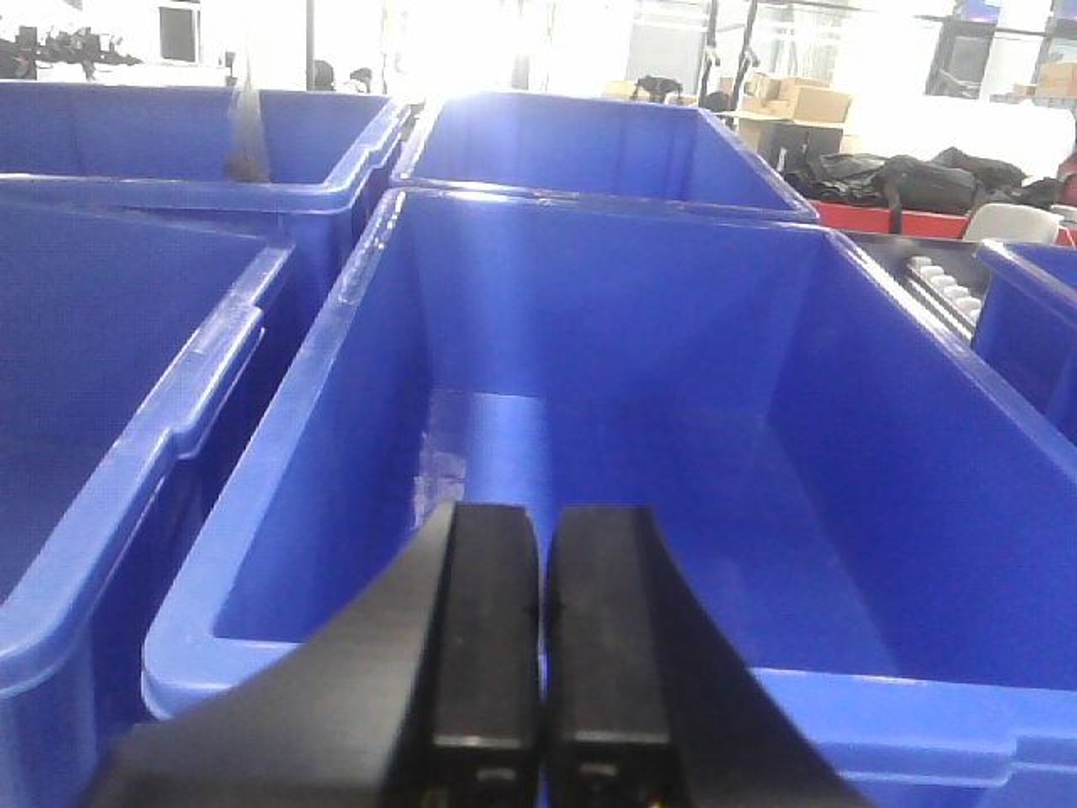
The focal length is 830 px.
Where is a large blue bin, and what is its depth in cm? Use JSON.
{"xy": [522, 143], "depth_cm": 104.6}
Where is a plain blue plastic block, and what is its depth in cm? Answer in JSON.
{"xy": [152, 335], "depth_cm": 53.7}
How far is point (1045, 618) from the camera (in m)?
0.356
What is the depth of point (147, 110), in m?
0.803
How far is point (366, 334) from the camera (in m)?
0.449
